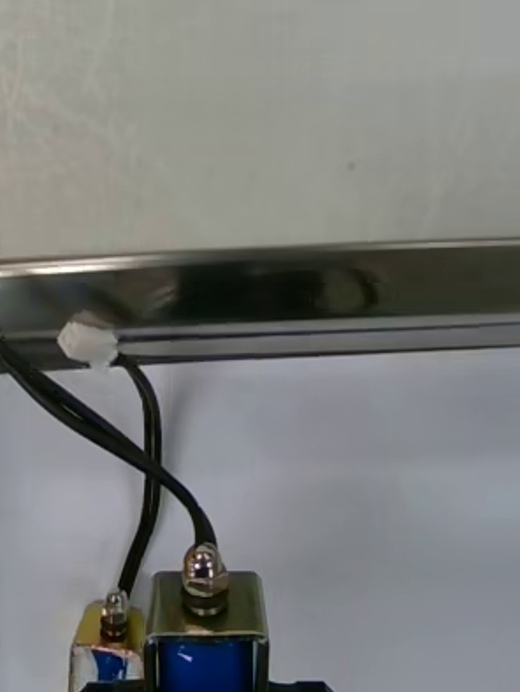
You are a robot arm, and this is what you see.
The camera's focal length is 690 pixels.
pixel (245, 85) camera depth	5 in.
farther one between pixel (81, 118) and pixel (23, 664)	Pixel (23, 664).
closest between pixel (292, 487) and pixel (438, 267)	Pixel (438, 267).
lens-to-pixel (16, 434) distance	6 in.
pixel (141, 118) depth value	5 in.
